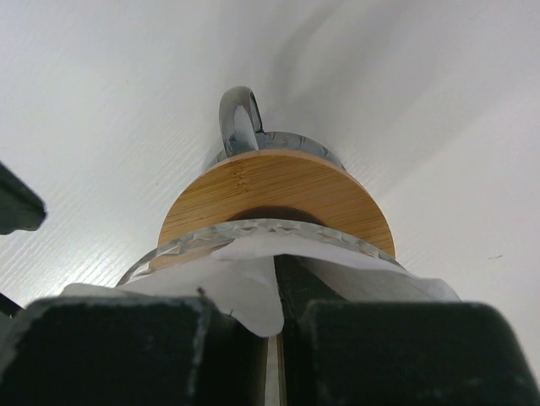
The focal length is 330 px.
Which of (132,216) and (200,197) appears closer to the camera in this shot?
(200,197)

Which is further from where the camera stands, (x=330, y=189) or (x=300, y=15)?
(x=300, y=15)

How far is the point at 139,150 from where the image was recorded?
231mm

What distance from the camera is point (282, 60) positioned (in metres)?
0.209

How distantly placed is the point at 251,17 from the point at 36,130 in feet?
0.544

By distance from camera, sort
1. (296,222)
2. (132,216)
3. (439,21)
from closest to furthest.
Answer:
(296,222)
(439,21)
(132,216)

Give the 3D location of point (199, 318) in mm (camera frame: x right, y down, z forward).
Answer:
(-7, 12, 34)

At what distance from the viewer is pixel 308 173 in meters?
0.125

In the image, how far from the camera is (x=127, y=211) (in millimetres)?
245

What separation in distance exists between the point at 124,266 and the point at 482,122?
27.8 cm

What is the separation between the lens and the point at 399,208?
0.235m

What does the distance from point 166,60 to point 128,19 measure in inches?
1.27

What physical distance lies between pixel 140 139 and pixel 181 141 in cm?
2.8

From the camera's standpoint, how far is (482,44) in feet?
0.659

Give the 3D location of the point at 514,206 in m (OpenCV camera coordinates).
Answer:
(0.174, 0.003, 0.231)

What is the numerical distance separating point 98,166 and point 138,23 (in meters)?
0.099

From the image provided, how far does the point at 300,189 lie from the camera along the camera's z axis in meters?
0.127

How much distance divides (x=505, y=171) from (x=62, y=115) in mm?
306

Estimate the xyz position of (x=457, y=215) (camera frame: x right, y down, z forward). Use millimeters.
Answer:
(135, 9, 235)

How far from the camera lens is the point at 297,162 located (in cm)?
12.4

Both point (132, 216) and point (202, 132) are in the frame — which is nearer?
point (202, 132)

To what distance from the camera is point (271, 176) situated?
4.97 inches

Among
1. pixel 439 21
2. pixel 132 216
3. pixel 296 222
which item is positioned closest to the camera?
pixel 296 222
